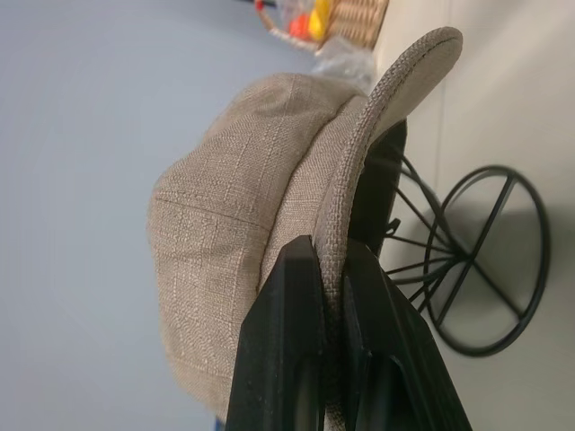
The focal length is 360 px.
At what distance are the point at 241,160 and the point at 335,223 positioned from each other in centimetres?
6.0

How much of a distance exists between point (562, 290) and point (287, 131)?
0.511ft

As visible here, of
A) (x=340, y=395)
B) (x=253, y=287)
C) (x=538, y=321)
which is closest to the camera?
(x=340, y=395)

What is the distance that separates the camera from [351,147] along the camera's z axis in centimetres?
8.0

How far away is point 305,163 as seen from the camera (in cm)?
12.8

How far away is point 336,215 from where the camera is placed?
7.6 cm

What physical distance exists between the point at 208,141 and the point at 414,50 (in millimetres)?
80

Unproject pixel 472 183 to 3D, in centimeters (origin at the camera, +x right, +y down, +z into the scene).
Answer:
(13.9, -2.5, 26.6)

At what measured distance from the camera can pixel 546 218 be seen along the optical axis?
0.188 meters

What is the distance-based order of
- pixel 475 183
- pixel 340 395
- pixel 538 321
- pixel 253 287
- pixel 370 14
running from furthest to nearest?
pixel 370 14, pixel 475 183, pixel 538 321, pixel 253 287, pixel 340 395

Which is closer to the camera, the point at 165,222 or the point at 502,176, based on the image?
the point at 165,222

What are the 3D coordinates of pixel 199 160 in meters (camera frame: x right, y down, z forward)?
(-0.032, -0.020, 0.128)

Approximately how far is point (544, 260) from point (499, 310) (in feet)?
0.144

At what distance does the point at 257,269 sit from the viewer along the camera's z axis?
4.47 inches

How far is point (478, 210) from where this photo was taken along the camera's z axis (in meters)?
0.252

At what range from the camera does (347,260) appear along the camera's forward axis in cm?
7.4

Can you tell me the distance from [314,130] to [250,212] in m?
0.045

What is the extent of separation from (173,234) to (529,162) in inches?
8.14

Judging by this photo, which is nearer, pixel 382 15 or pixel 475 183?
pixel 475 183

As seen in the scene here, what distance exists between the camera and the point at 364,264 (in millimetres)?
73

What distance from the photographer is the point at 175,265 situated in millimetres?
118

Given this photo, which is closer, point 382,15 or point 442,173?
point 442,173

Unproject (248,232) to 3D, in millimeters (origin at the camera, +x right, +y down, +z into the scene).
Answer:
(-13, 5, 115)
